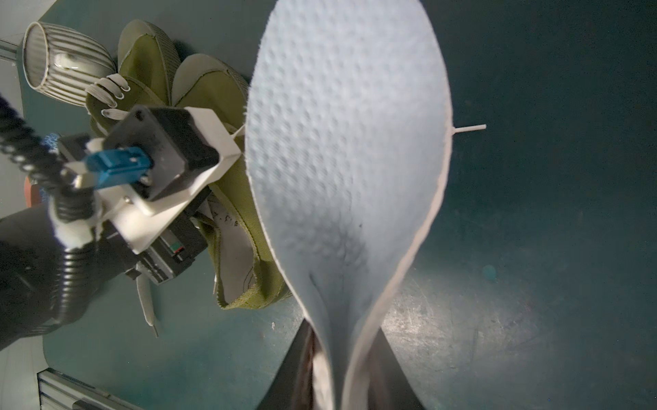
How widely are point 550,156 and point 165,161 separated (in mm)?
237

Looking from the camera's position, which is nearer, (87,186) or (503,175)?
(87,186)

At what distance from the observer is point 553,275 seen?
15.9 cm

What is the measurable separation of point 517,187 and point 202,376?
0.410m

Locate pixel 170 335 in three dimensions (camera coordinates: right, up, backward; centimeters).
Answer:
(-23.6, -18.2, -33.6)

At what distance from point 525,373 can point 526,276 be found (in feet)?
0.217

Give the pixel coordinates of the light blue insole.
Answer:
[348,142]

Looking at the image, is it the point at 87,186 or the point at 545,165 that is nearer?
the point at 87,186

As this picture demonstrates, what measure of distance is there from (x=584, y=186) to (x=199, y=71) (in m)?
0.341

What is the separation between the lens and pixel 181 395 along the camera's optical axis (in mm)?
327

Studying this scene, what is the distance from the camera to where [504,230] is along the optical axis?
170 millimetres

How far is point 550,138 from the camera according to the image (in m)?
0.159

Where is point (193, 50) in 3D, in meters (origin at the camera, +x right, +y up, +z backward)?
(-0.187, 0.191, -0.309)

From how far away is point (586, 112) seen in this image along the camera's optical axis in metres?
0.152

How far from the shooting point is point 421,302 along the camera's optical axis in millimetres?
193

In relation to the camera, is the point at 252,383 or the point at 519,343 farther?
the point at 252,383

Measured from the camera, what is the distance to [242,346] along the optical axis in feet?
0.911

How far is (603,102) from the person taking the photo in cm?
14.8
